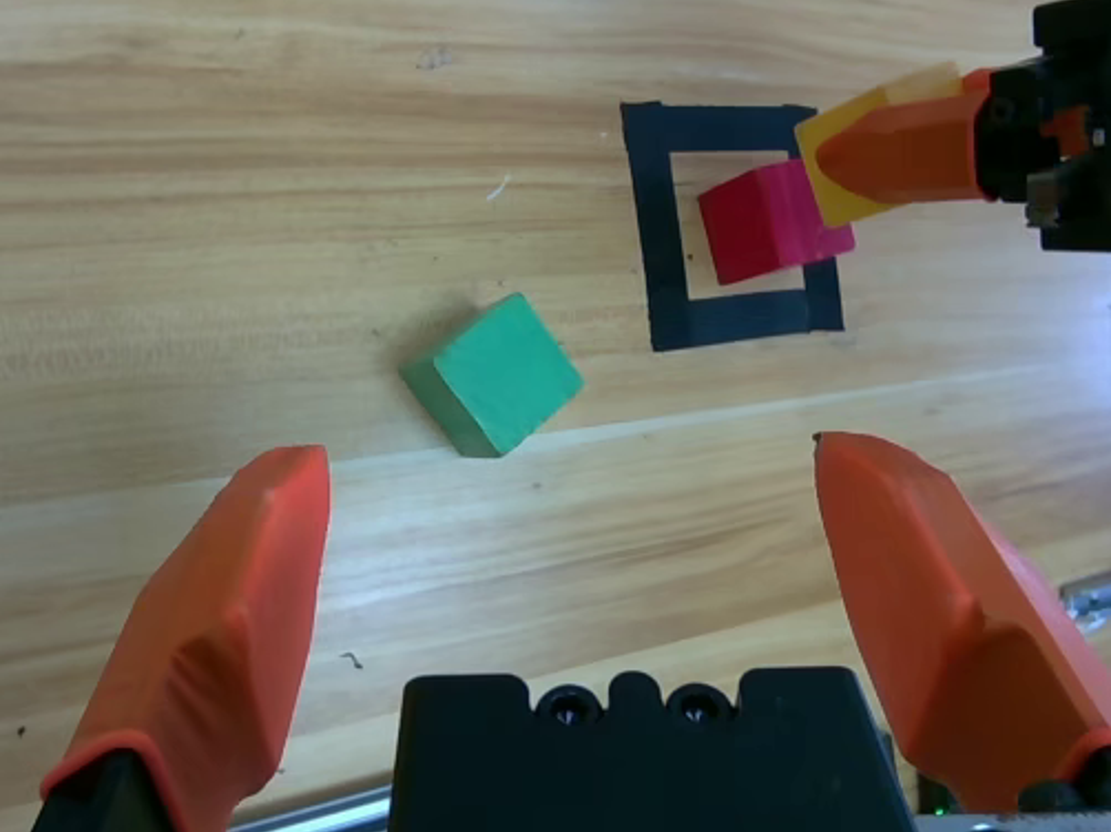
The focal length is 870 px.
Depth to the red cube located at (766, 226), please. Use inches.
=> 13.2 in
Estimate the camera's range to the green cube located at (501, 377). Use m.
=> 0.288 m
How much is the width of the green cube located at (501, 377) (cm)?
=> 5.1 cm
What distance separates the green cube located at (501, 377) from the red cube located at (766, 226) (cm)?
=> 12.7 cm
